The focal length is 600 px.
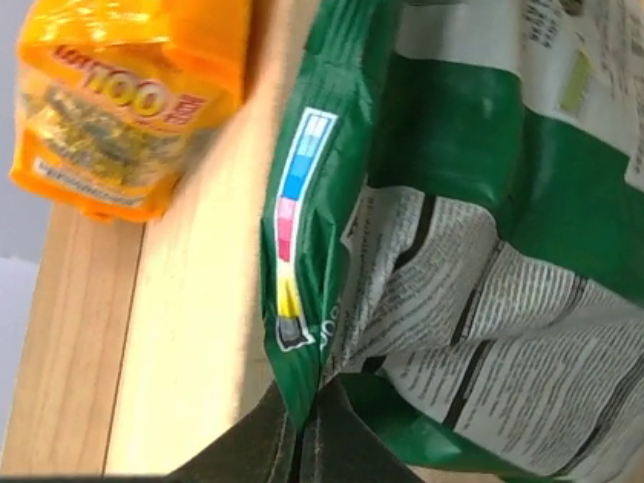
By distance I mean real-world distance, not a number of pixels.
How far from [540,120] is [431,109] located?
0.033 metres

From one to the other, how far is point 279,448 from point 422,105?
0.087m

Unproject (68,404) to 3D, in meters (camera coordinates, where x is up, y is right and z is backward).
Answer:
(-0.088, -0.138, -0.321)

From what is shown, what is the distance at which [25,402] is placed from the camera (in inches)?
12.31

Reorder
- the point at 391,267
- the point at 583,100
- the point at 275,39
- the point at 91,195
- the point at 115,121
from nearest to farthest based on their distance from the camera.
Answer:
the point at 391,267 → the point at 583,100 → the point at 275,39 → the point at 115,121 → the point at 91,195

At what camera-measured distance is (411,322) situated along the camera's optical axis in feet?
0.434

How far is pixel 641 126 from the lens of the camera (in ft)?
0.572

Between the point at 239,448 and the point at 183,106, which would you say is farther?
the point at 183,106

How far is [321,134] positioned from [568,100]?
0.080m

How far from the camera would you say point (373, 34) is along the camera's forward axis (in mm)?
122

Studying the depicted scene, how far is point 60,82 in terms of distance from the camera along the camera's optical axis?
228 mm

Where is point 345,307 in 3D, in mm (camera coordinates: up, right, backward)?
(-14, 5, -121)

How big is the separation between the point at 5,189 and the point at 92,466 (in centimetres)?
30.6

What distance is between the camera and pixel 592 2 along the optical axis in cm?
17.6

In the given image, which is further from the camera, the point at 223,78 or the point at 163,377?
the point at 163,377

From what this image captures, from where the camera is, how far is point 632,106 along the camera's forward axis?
17.3 cm

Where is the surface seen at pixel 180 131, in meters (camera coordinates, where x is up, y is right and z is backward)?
(0.044, -0.057, -0.249)

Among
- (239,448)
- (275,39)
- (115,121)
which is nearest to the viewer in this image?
(239,448)

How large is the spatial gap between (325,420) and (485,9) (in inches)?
4.23

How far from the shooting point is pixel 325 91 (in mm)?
117

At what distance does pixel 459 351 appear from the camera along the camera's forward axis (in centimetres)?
14.4

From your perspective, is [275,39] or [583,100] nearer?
[583,100]

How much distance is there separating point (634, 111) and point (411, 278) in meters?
0.094
